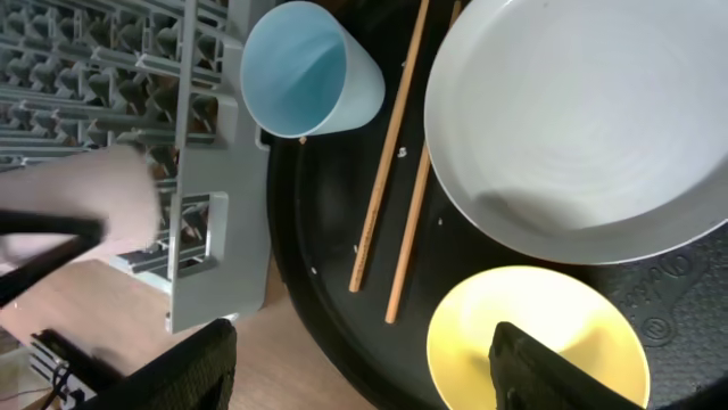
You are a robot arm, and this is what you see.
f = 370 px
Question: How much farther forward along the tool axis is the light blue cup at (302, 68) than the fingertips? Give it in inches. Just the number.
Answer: 8

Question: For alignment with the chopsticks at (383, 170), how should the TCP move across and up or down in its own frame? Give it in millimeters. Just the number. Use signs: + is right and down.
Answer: 17, 24

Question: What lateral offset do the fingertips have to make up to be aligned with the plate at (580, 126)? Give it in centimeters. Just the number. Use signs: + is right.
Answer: 14

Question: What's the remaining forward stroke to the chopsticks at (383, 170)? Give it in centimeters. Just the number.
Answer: 20

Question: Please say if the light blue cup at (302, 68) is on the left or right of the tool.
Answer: left

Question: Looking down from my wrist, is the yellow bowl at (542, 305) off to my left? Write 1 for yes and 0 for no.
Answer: 0

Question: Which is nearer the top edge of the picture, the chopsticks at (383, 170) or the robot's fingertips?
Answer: the chopsticks at (383, 170)

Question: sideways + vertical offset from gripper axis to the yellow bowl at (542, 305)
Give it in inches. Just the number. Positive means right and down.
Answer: 5, 4

